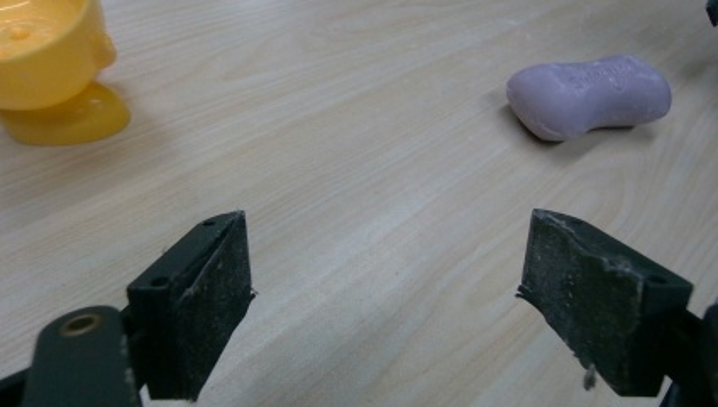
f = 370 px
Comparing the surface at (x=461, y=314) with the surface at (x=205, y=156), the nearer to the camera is the surface at (x=461, y=314).
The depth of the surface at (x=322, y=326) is 13.4cm.
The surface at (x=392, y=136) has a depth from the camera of 20.6cm.
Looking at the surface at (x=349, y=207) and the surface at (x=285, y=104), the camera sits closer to the surface at (x=349, y=207).
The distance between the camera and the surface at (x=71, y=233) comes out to 14.0cm.
